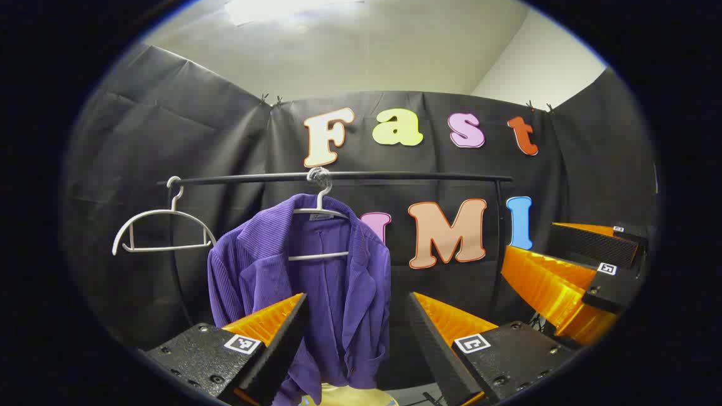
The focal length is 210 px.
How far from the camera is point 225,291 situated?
0.629 ft

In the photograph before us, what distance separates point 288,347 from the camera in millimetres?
77

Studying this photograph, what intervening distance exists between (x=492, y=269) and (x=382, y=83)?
215.9 cm

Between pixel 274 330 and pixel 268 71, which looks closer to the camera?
pixel 274 330

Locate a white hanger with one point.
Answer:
(321, 200)

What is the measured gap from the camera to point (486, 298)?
593 mm

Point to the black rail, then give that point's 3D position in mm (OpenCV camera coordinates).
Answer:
[397, 176], at (70, -57, 379)

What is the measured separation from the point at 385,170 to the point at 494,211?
476 mm

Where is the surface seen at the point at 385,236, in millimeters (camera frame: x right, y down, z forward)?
(90, 140, 724)

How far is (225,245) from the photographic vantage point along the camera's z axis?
21.5cm

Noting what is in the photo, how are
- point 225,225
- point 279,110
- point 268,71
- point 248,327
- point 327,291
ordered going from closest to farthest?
point 248,327
point 327,291
point 225,225
point 279,110
point 268,71

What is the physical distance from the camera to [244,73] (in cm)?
159.1

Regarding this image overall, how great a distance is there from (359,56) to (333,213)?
2019mm

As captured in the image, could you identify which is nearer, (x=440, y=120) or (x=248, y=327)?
(x=248, y=327)

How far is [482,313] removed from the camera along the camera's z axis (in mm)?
580

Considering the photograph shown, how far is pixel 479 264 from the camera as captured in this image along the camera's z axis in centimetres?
62.8

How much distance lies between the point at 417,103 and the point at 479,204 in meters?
0.602

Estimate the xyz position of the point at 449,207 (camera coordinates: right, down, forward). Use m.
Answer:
(0.326, 0.017, 0.689)

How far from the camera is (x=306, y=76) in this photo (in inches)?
68.96
